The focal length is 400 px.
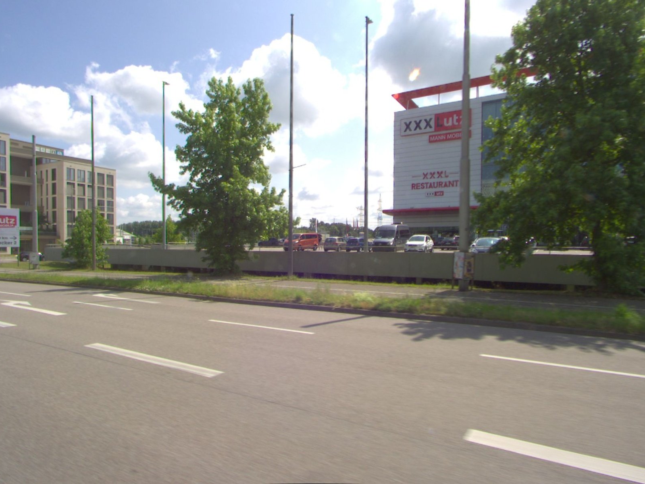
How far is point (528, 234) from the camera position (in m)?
13.4

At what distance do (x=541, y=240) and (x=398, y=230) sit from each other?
21093mm

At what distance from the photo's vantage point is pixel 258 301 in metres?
11.8

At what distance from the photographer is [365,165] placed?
2276cm

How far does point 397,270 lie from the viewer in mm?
21363

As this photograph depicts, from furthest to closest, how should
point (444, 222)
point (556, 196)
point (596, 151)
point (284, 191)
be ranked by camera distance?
point (444, 222), point (284, 191), point (596, 151), point (556, 196)

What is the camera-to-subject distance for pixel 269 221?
1949 centimetres

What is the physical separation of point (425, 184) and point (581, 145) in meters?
64.2

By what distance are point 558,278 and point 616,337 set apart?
37.6ft

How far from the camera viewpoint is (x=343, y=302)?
10.6 metres

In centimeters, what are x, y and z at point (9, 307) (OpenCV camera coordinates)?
(-850, 170, 1050)

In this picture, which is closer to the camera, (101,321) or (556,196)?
(101,321)

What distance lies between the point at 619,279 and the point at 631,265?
48.9 inches

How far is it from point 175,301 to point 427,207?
66.1 metres

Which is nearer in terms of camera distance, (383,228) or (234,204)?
(234,204)

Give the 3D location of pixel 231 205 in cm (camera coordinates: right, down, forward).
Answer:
(-435, -169, 1885)

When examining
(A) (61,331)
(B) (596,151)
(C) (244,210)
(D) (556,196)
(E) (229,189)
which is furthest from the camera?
(C) (244,210)

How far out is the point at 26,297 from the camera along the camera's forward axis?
12.6 meters

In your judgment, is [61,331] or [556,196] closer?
[61,331]

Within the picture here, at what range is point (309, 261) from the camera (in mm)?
24140

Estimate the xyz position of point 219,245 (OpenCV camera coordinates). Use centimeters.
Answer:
(-533, 17, 2030)

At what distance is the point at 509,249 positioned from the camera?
13.3 meters

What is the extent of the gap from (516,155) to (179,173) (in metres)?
15.7
